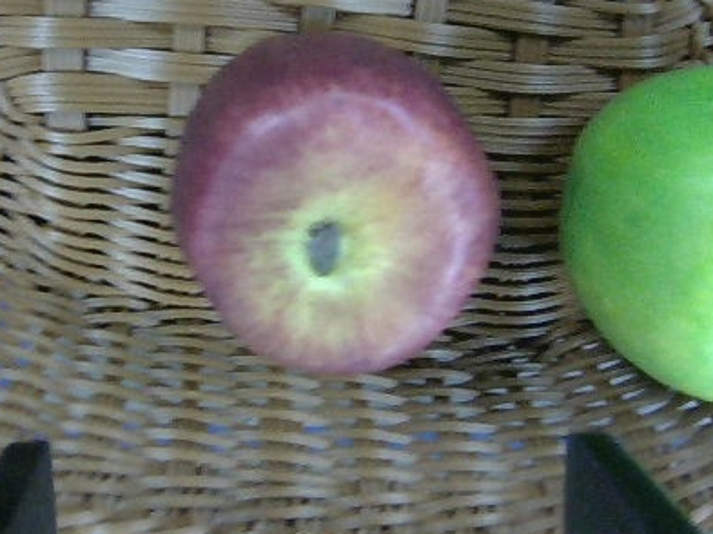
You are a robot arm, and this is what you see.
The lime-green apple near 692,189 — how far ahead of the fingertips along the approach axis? About 3.0cm along the axis.
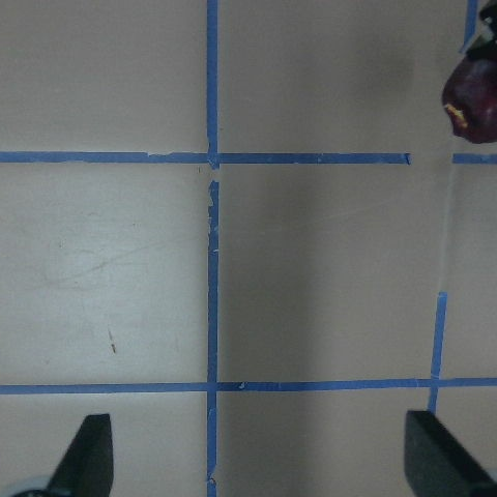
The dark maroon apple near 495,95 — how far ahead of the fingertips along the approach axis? About 22.3cm along the axis.
